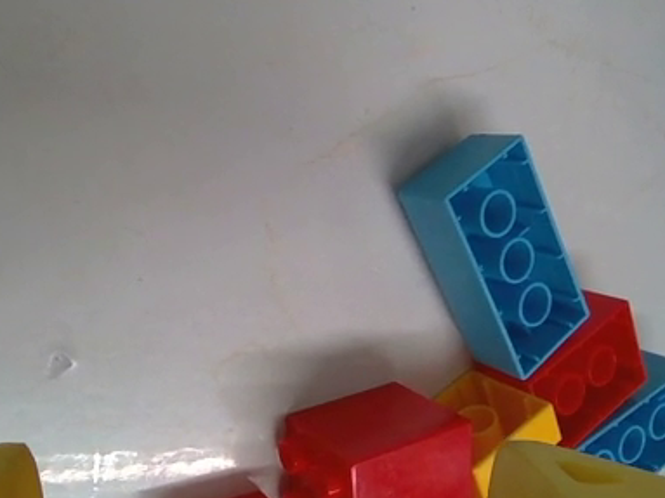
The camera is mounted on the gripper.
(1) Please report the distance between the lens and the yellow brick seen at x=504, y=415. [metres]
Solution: The yellow brick seen at x=504, y=415 sits about 0.20 m away.
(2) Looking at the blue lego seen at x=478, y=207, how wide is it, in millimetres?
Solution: That'd be about 36 mm.
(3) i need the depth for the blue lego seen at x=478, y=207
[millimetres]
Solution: The depth is 180 mm.
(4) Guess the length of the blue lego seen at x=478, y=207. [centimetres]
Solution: Roughly 7 cm at its longest.
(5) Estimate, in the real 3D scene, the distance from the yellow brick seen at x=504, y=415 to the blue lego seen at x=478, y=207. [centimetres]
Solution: My estimate is 6 cm.
